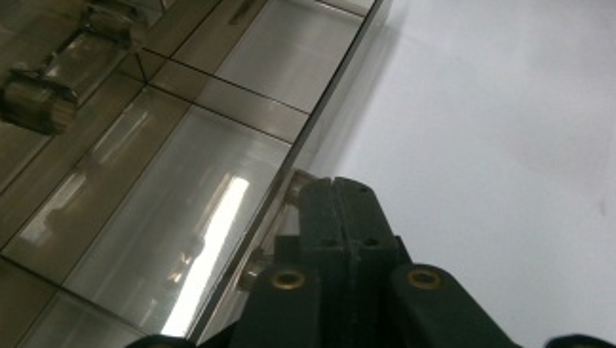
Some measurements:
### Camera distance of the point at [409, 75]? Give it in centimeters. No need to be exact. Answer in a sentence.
The camera depth at the point at [409, 75] is 17 centimeters.

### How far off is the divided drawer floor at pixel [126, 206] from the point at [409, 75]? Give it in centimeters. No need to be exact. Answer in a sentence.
Going straight from the point at [409, 75] to the divided drawer floor at pixel [126, 206] covers 12 centimeters.

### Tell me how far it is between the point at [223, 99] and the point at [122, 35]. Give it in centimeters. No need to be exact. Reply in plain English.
Straight-line distance, the point at [223, 99] to the point at [122, 35]: 6 centimeters.

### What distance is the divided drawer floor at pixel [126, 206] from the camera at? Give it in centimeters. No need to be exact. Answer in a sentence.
Seen from the camera, the divided drawer floor at pixel [126, 206] lies at a depth of 12 centimeters.

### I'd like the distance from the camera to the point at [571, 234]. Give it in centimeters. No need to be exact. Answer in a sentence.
Along the camera's viewing axis, the point at [571, 234] is 14 centimeters out.

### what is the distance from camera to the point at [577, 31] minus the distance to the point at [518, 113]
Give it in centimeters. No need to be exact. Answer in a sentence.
The distance from the camera to the point at [577, 31] minus the distance to the point at [518, 113] comes out to 3 centimeters.

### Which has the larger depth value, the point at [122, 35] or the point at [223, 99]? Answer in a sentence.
As for the point at [122, 35] and the point at [223, 99], the farther away is the point at [223, 99].

